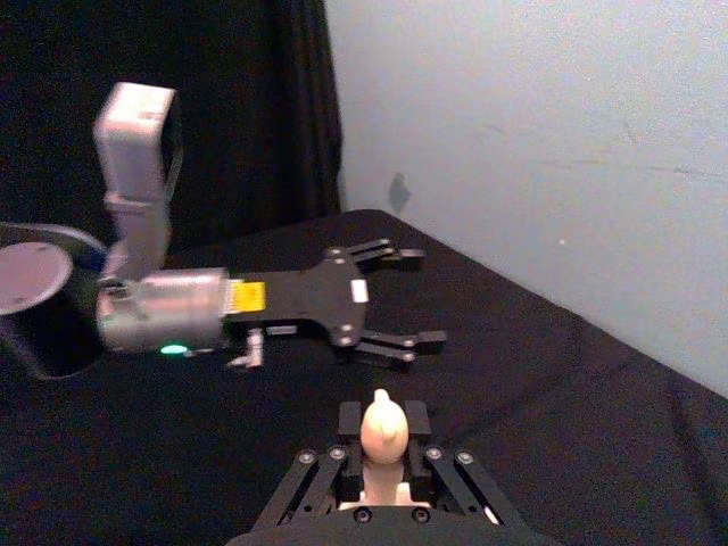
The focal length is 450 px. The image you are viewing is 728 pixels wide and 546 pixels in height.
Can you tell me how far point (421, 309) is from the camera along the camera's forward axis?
529mm

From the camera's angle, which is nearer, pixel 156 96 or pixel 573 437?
pixel 156 96

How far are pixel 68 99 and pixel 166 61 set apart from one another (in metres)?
0.16

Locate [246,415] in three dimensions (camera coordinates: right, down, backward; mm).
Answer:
(-102, 125, -393)

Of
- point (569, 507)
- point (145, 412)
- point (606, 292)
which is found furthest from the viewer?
point (606, 292)

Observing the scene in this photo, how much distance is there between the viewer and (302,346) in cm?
47.8

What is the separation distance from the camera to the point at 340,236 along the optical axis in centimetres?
73.2

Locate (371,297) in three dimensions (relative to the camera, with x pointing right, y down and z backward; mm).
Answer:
(12, 30, -563)

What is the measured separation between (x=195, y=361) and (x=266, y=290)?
0.20 m

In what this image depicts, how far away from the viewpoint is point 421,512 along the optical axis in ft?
0.32

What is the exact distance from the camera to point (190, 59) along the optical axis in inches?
29.99

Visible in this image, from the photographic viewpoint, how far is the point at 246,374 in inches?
17.44

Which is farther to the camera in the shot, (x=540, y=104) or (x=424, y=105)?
(x=424, y=105)

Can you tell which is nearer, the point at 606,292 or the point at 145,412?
the point at 145,412

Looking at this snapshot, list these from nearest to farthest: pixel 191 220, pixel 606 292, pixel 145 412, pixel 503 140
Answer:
pixel 145 412 < pixel 606 292 < pixel 503 140 < pixel 191 220

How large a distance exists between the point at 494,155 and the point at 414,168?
0.571 ft

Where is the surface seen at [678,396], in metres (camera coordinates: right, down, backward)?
(0.271, 0.105, -0.379)

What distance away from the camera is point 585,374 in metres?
0.41

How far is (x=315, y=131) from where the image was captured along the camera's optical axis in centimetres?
86.6

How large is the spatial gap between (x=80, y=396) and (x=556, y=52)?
56.4 cm

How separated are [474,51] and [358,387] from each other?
407 mm

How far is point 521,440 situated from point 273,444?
0.20 meters

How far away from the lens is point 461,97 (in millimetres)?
568
